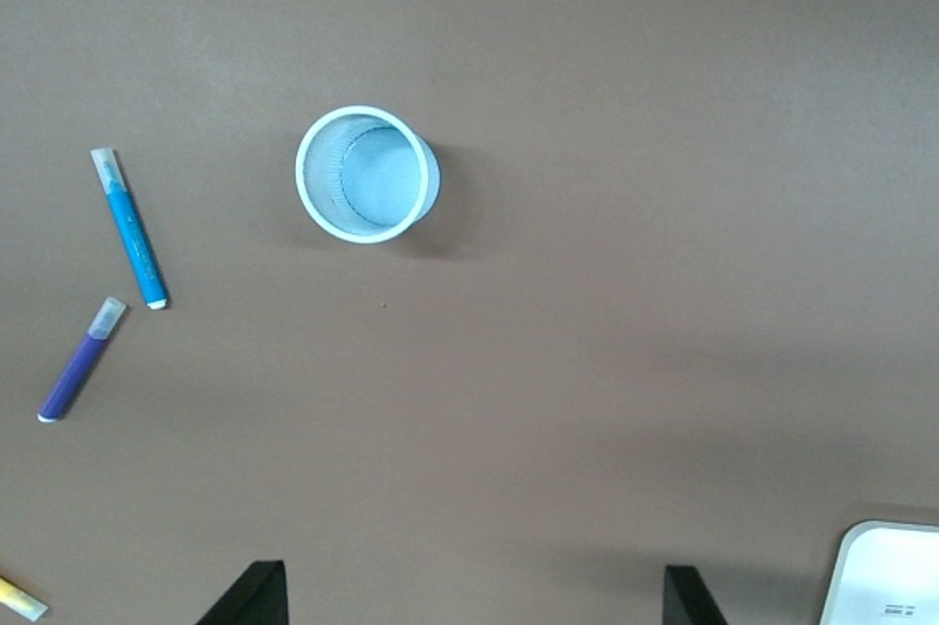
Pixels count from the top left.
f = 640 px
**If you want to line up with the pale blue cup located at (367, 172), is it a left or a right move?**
left

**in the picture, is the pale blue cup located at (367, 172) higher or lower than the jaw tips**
higher

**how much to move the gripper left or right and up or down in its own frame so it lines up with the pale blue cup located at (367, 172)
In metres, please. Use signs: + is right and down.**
-0.113, -0.160

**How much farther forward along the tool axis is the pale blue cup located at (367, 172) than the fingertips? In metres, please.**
0.376

